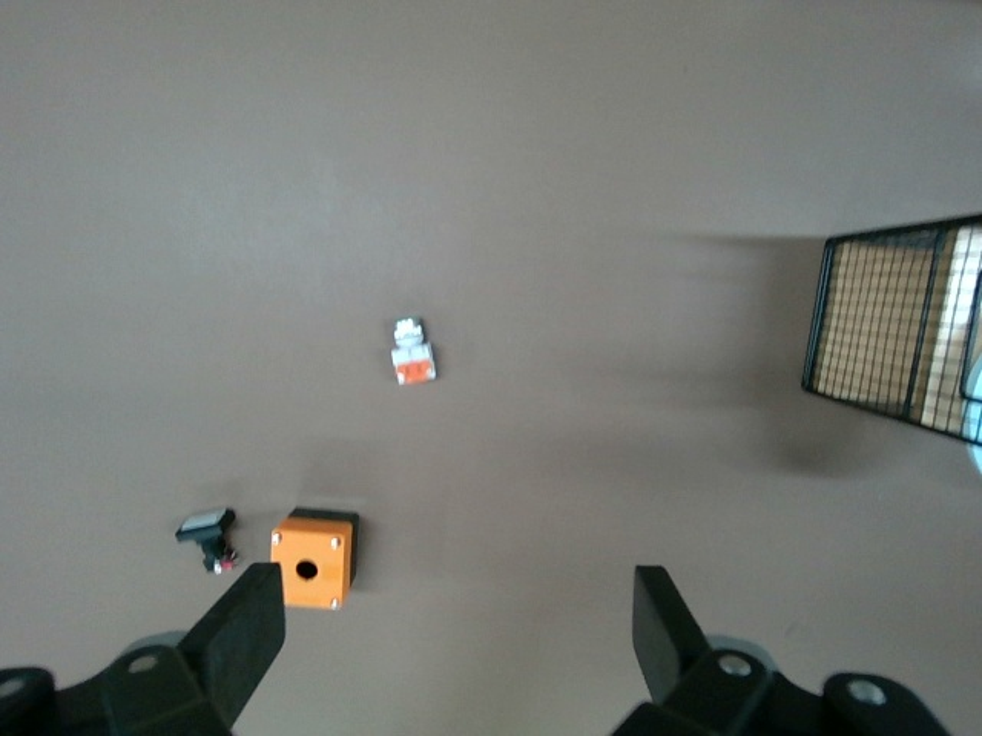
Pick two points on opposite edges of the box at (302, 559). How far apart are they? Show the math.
Actual span ≈ 7.9 cm
Edges: (271, 558), (354, 562)
Span in pixels = √((354 - 271)² + (562 - 558)²) = 83 px
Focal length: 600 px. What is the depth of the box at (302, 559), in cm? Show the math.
Depth = focal length · actual span / span in pixels = 600 · 7.9 / 83 = 57.1 cm
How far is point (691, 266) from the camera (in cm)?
59.8
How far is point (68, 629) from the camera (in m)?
0.66
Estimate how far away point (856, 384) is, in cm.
54.6
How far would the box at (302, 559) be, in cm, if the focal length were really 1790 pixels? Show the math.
Depth = focal length · actual span / span in pixels = 1790 · 7.9 / 83 = 170.4 cm
